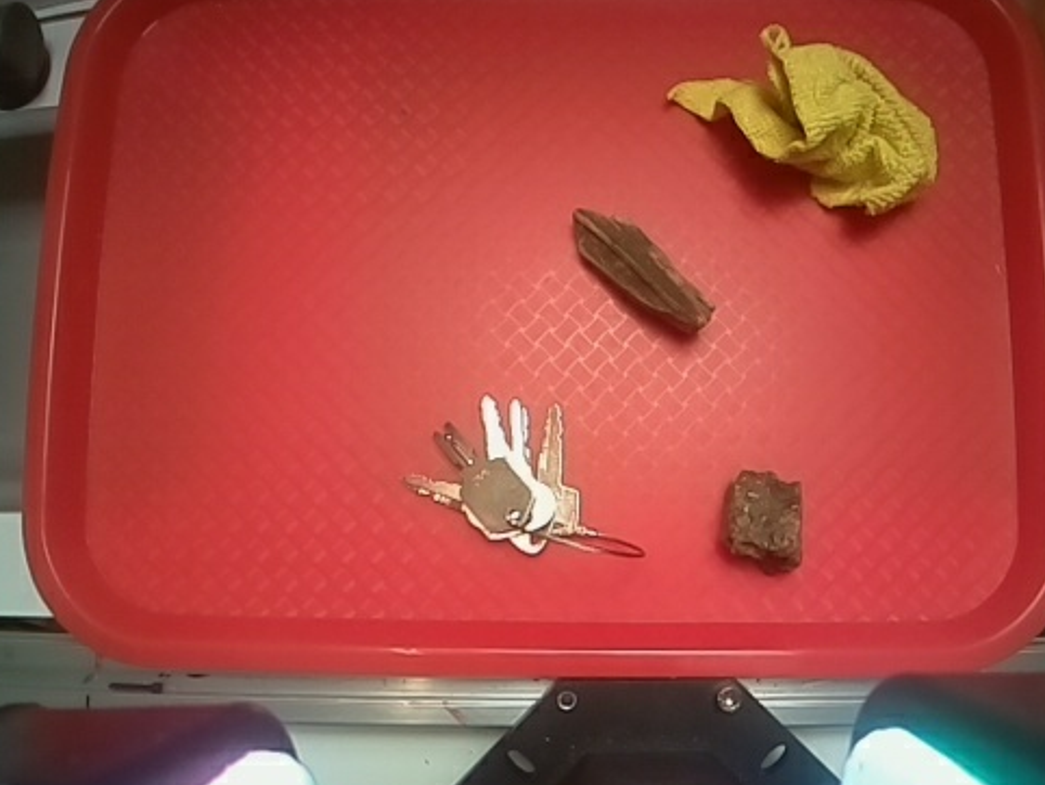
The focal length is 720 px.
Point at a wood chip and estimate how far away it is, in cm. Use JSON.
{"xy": [642, 274], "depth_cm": 26.3}
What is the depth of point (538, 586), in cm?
27.1
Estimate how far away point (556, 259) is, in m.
0.28
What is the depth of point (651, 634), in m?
0.27
